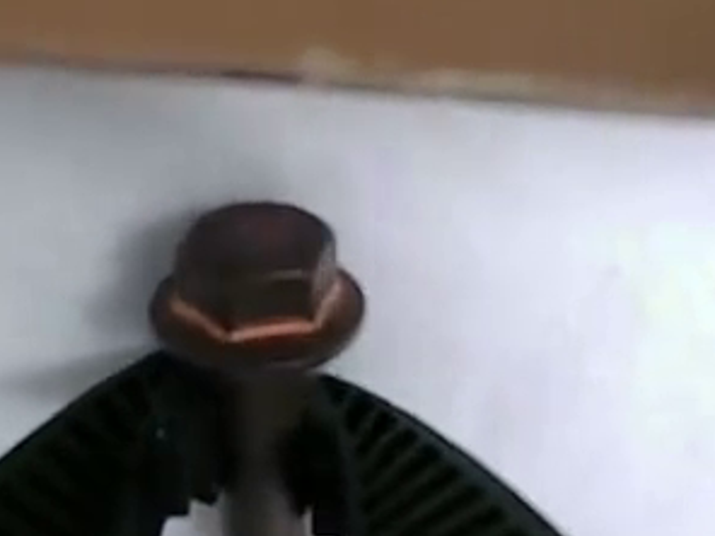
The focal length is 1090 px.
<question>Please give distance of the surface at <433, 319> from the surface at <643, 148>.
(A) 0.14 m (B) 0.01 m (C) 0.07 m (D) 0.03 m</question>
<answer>D</answer>
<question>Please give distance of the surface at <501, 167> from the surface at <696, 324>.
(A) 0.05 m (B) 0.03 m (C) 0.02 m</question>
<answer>B</answer>
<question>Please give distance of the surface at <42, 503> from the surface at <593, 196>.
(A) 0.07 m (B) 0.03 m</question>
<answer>A</answer>
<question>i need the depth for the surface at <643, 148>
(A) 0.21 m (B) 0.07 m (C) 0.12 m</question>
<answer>C</answer>
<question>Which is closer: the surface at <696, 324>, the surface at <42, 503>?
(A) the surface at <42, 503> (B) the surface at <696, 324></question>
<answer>A</answer>
